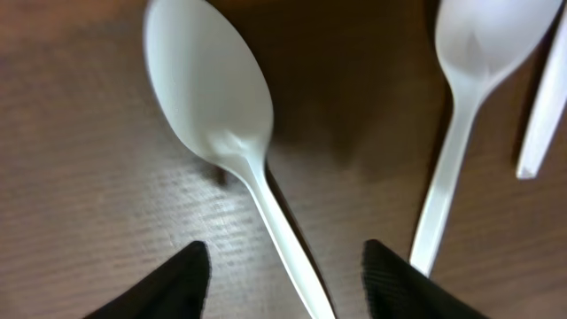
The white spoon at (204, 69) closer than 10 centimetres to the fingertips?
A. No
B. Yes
B
